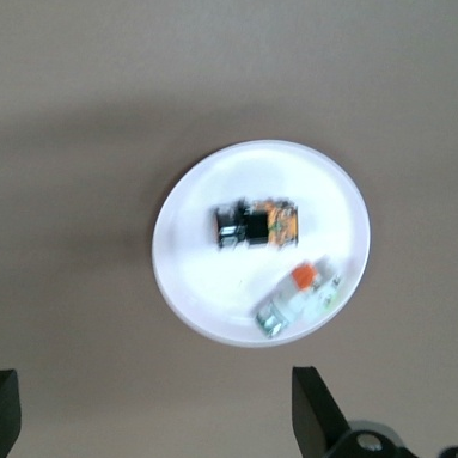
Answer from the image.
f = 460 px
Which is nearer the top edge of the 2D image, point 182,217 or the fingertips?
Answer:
point 182,217
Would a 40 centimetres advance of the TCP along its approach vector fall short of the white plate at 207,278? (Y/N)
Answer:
N
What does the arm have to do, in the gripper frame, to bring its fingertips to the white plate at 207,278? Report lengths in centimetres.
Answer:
right: 3.3, then down: 3.2, then forward: 24.9
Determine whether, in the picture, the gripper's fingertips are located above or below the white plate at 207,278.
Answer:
below
